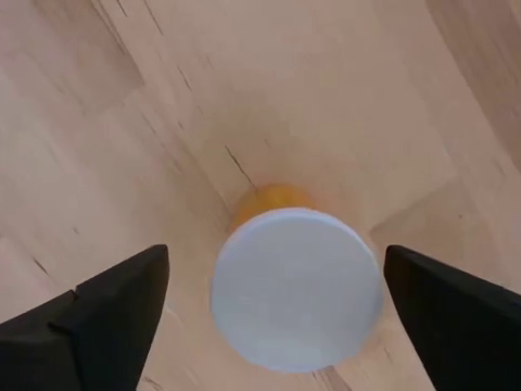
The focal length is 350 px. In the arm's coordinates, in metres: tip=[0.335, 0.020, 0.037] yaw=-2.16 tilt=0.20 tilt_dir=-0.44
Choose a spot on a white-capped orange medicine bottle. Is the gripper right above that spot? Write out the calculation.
White-capped orange medicine bottle: pixel (296, 285)
Where the gripper would land: (282, 257)
Offset right in the image ≈ 0.002 m
Offset up in the image ≈ 0.000 m
Image right, in the arm's axes = (cos(yaw), sin(yaw)) = (cos(-2.16), sin(-2.16)) = (-0.556, -0.831)
Image up, in the arm's axes = (-sin(yaw), cos(yaw)) = (0.831, -0.556)
Move = offset right * image right + offset up * image up = 0.002 * (-0.556, -0.831) + 0.000 * (0.831, -0.556) = (-0.001, -0.002) m
New position = tip + move = (0.335, 0.020) + (-0.001, -0.002) = (0.334, 0.018) m
Distance to move = sqrt((-0.001)^2 + (-0.002)^2) = 0.002 m
Lined up (within 0.02 m)? 0.002 < 0.02, so yes
